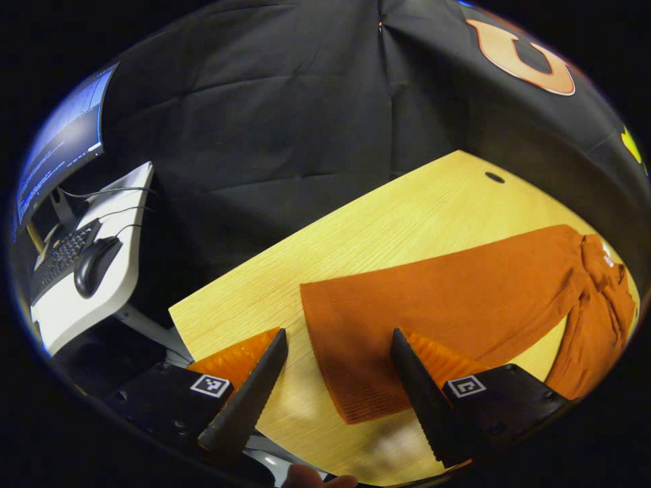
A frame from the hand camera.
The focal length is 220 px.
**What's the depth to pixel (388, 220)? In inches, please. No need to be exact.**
around 10 inches

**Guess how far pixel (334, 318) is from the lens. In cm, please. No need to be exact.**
around 16 centimetres

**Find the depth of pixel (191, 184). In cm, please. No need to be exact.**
around 49 centimetres

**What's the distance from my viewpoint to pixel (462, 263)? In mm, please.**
around 192 millimetres

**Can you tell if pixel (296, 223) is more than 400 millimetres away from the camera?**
yes

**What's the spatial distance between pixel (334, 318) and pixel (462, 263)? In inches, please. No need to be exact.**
around 6 inches

